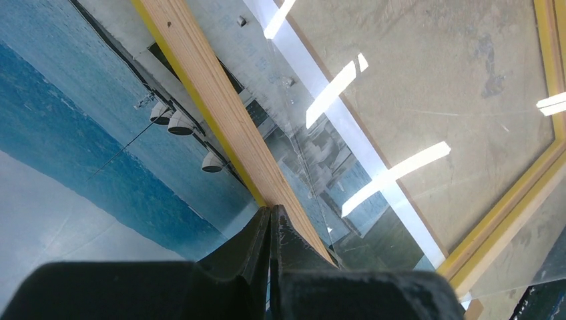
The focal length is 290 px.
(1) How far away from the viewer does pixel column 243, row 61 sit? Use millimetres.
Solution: roughly 153 millimetres
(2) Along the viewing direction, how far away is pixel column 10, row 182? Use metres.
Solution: roughly 0.12 metres
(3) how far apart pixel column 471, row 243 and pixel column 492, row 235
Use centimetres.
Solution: roughly 2 centimetres
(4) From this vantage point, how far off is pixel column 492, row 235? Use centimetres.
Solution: roughly 25 centimetres
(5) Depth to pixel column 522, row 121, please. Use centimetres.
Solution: roughly 29 centimetres
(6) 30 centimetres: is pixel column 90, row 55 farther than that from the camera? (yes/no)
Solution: no
